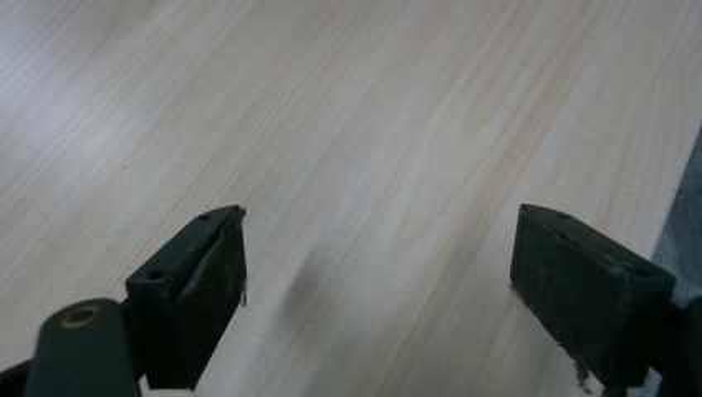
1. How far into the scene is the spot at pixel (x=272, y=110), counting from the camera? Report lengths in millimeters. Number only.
149
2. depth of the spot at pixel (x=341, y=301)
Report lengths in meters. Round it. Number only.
0.11
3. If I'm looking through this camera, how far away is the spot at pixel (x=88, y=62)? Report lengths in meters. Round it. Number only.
0.18
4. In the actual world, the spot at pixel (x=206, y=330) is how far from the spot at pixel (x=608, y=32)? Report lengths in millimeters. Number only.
169
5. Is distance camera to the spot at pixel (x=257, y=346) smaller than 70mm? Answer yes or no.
no
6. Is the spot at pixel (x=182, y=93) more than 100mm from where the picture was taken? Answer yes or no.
yes
